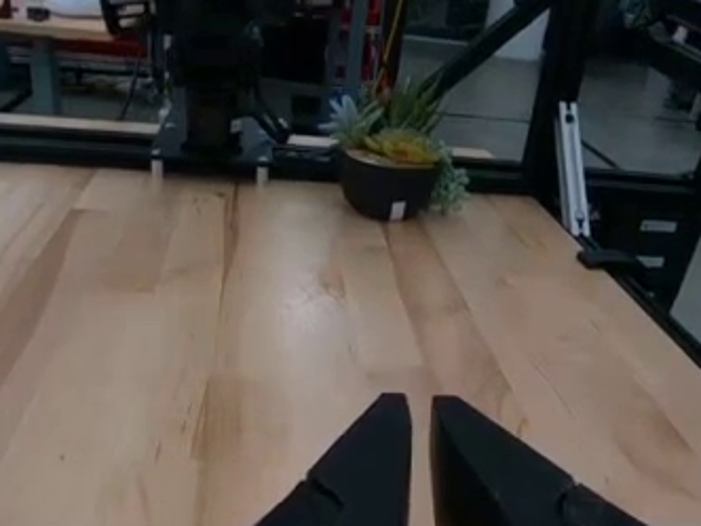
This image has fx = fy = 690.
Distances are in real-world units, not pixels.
point-to-point distance the spot at pixel 167,123–the spot at pixel 87,461: 54.3 cm
the spot at pixel 613,366 depth value: 47.4 cm
the spot at pixel 408,161 distance from the spot at pixel 195,193: 21.7 cm
the spot at pixel 640,429 observed depth: 40.8 cm
the spot at pixel 307,286 z distance from camera: 53.9 cm
Euclidean the spot at pixel 640,429–the spot at pixel 613,366: 7.3 cm
